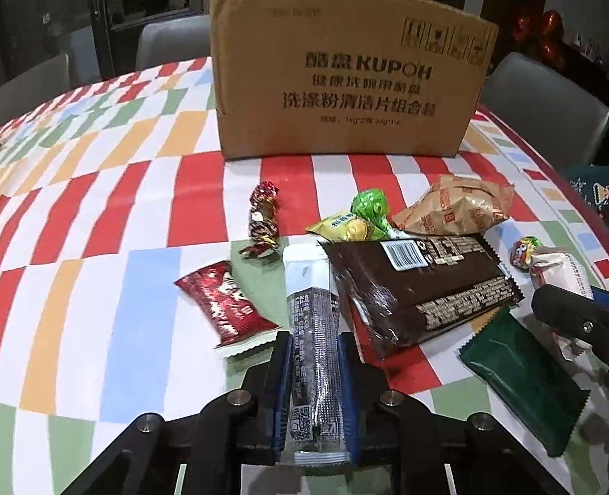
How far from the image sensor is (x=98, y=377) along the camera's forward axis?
12.4 centimetres

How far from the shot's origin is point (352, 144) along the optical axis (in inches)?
10.12

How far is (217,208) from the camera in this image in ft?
0.692

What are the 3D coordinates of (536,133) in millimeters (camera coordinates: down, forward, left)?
(-304, 563, -586)

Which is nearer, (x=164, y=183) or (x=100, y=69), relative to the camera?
(x=164, y=183)

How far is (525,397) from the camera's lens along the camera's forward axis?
4.48 inches

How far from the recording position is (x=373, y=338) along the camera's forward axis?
0.366 ft

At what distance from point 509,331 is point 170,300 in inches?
7.83

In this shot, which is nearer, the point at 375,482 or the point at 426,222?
the point at 375,482

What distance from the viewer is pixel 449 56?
19.1cm

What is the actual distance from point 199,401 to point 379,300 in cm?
9.6

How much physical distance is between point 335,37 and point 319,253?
160 mm

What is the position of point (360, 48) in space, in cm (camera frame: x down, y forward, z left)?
(-14.8, 18.7, -4.0)

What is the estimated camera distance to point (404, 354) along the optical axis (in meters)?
0.144

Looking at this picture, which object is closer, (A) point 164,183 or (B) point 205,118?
(A) point 164,183

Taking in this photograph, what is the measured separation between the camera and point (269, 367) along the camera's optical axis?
94 mm

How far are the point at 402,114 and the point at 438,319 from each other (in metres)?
0.187

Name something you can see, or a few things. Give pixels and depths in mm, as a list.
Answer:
- box [348,73]: 203 mm
- brown bar [421,284]: 134 mm
- grey stick pack [316,348]: 109 mm
- red packet [225,304]: 140 mm
- green packet [522,383]: 120 mm
